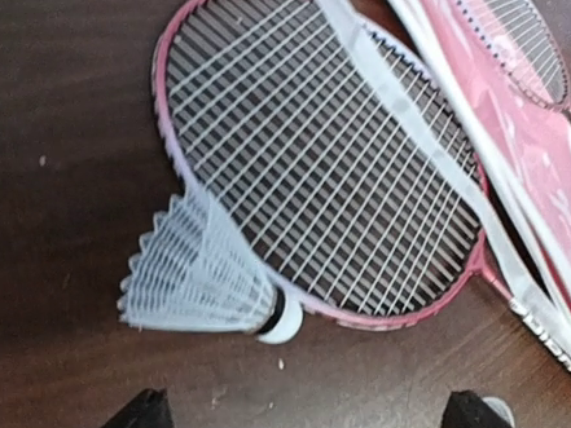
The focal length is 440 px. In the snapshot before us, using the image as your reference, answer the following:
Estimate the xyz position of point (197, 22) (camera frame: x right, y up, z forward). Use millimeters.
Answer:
(-52, 110, 233)

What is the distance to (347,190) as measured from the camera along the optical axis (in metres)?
0.247

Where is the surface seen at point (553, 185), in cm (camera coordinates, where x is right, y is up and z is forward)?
(22.6, 2.2, 31.9)

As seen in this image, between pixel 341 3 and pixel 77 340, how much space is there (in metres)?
0.254

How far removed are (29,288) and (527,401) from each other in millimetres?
334

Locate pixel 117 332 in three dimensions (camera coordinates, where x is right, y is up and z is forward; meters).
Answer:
(-0.076, -0.054, 0.182)

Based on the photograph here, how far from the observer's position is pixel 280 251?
0.218 meters

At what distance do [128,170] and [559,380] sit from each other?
35.9 cm

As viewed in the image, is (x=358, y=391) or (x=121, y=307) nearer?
(x=121, y=307)

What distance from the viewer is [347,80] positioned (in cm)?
27.0

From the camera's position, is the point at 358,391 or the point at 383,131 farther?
the point at 383,131

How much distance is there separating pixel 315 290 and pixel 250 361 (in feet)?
0.160

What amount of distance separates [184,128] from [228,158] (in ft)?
0.089

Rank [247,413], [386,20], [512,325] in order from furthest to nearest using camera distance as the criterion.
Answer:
[386,20], [512,325], [247,413]

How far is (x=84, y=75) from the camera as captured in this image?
0.662 feet

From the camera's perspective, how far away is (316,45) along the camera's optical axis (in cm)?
26.4

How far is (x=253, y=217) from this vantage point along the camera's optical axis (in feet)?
0.711

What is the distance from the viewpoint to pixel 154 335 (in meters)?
0.189

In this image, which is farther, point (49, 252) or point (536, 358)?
point (536, 358)

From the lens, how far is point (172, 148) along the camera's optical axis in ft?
0.672

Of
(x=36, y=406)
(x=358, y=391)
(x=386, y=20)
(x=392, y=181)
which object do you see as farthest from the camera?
(x=386, y=20)

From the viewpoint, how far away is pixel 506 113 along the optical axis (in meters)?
0.315

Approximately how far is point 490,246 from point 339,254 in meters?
0.130
